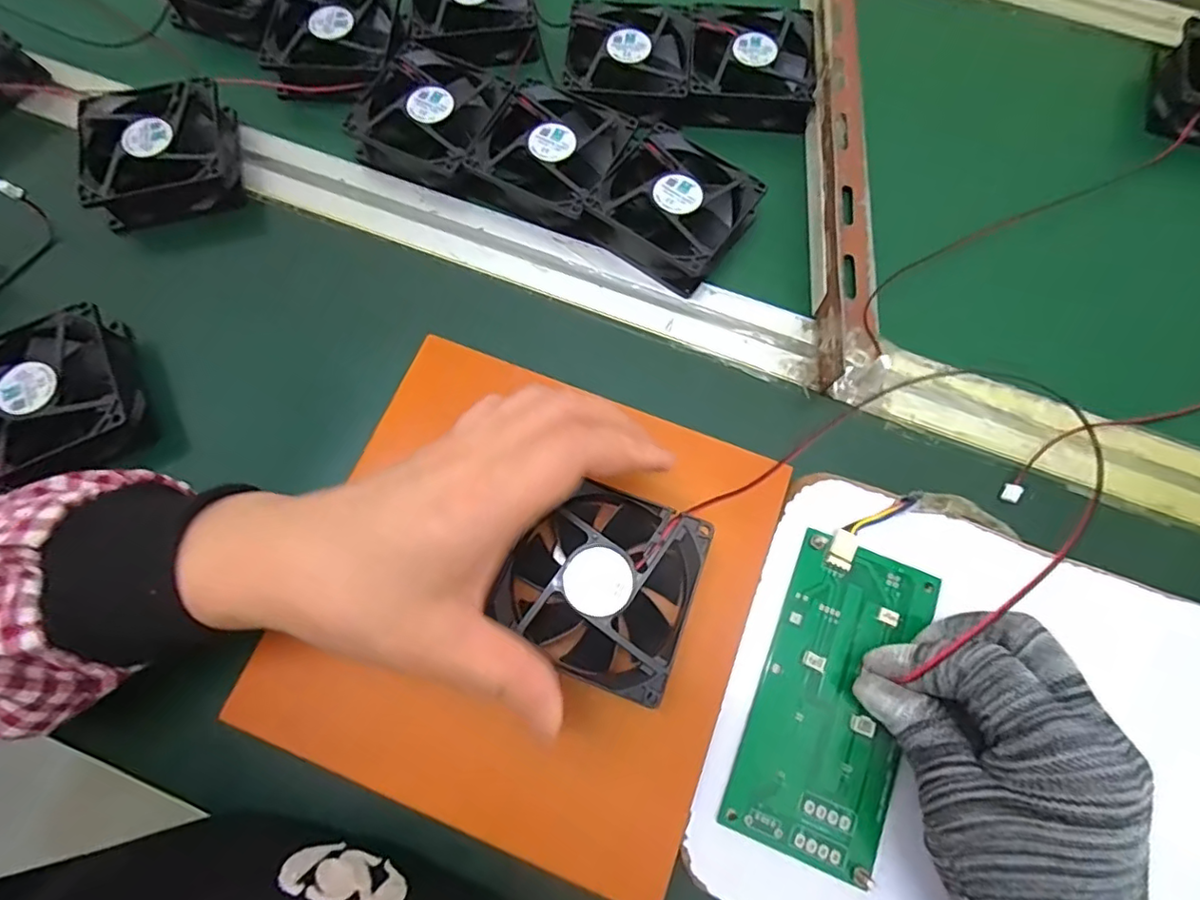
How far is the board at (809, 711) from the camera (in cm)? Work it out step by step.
Opposite edges: (888, 557), (793, 858)
Physical size ≈ 14.1 cm
Apparent size = √((888 − 793)² + (858 − 557)²) = 316 px
Focal length ≈ 580 px
Depth = focal length × physical size / apparent size = 580 × 14.1 / 316 = 25.9 cm
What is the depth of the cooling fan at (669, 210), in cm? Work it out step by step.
Opposite edges: (608, 171), (733, 246)
Physical size ≈ 8.7 cm
Apparent size = √((733 − 608)² + (246 − 171)²) = 146 px
Depth = focal length × physical size / apparent size = 580 × 8.7 / 146 = 34.6 cm
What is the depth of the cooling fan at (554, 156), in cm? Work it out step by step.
Opposite edges: (574, 96), (515, 217)
Physical size ≈ 8.3 cm
Apparent size = √((574 − 515)² + (217 − 96)²) = 135 px
Depth = focal length × physical size / apparent size = 580 × 8.3 / 135 = 35.7 cm
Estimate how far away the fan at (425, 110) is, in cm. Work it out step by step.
Opposite edges: (449, 57), (393, 175)
Physical size ≈ 8.3 cm
Apparent size = √((449 − 393)² + (175 − 57)²) = 131 px
Depth = focal length × physical size / apparent size = 580 × 8.3 / 131 = 36.7 cm
